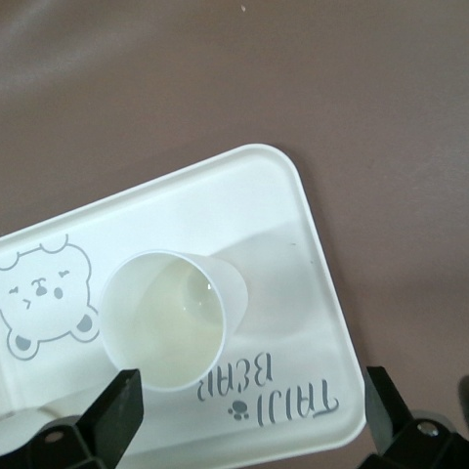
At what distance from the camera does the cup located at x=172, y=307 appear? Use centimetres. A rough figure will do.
28 cm
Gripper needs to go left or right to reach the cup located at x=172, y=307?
Left
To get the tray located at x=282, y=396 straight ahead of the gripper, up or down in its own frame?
Down
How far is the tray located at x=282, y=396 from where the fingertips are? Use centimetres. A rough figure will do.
13 cm
